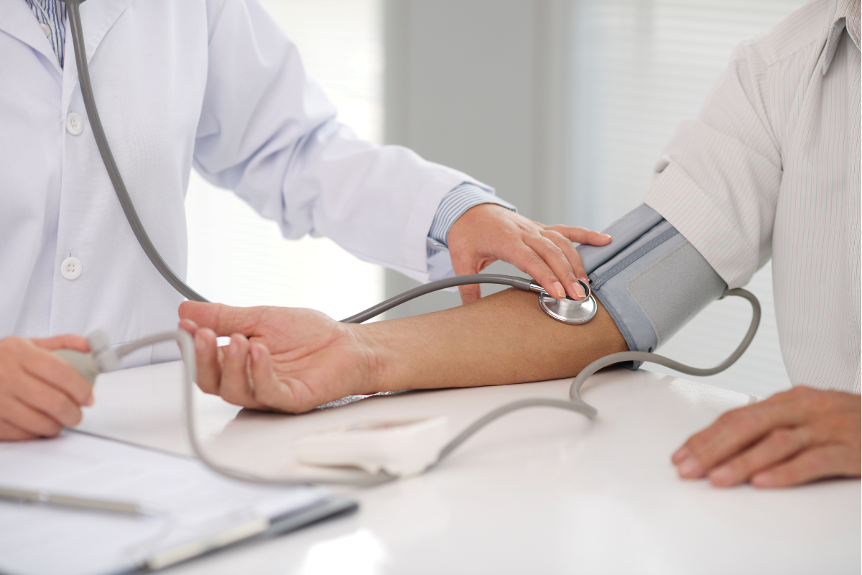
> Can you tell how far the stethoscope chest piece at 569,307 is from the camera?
0.824 m
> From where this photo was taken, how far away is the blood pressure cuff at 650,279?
0.831 m
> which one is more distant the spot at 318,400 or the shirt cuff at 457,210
The shirt cuff at 457,210
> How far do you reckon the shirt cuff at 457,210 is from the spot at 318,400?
0.266 m
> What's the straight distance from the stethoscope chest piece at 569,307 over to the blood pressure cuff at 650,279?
0.067 m
